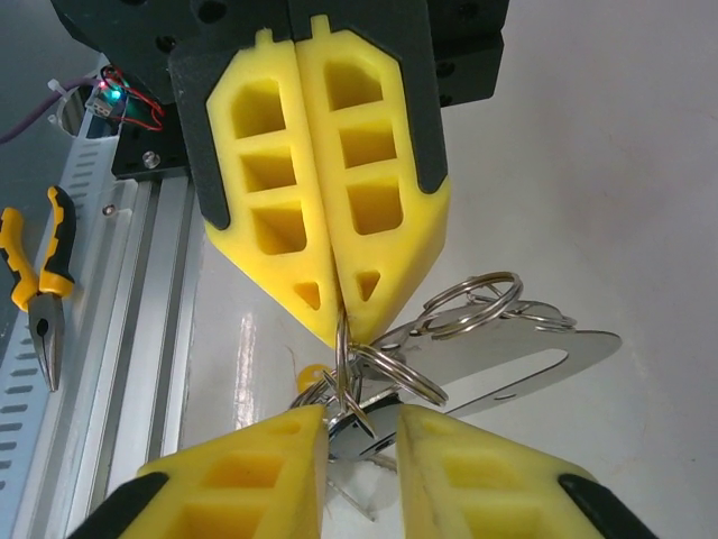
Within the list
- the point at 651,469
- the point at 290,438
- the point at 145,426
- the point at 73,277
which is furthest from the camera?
the point at 73,277

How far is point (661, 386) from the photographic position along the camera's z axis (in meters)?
0.23

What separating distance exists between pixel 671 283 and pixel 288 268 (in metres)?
0.26

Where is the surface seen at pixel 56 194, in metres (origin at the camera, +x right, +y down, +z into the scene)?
(-0.223, -0.055, 0.324)

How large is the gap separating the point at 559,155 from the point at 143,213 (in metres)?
0.31

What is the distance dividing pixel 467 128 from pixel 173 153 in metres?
0.23

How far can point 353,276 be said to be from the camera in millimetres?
90

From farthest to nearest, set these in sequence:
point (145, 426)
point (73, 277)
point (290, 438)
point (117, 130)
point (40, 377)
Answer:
point (117, 130) > point (73, 277) > point (40, 377) > point (145, 426) > point (290, 438)

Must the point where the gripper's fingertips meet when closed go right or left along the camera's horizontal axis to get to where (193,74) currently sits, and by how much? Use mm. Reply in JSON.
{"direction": "left", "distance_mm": 35}

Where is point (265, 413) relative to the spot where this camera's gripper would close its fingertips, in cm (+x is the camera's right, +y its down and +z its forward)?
(-5.4, 4.9, 15.8)

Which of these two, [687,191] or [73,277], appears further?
[73,277]

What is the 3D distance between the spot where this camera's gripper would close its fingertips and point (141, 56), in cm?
10.1

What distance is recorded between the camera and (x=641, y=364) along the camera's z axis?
0.789ft

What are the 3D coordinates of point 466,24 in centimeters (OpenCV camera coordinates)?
(2.9, -6.4, 11.5)

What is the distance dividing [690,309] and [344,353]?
9.93 inches

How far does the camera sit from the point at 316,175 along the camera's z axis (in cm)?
8.8

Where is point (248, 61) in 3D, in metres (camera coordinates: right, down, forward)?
(-0.022, -0.042, 0.088)

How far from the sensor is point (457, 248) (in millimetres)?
288

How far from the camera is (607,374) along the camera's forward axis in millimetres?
240

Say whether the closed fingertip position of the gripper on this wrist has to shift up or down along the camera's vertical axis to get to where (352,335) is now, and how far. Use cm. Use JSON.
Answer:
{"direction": "up", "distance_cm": 2.0}

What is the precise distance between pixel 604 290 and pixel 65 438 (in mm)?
332

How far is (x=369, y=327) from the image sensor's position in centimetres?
9.2

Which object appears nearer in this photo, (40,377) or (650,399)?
(650,399)

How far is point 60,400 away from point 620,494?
0.32 metres

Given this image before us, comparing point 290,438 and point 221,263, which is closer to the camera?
point 290,438

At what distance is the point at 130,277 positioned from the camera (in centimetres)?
30.7

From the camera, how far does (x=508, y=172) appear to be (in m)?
0.31
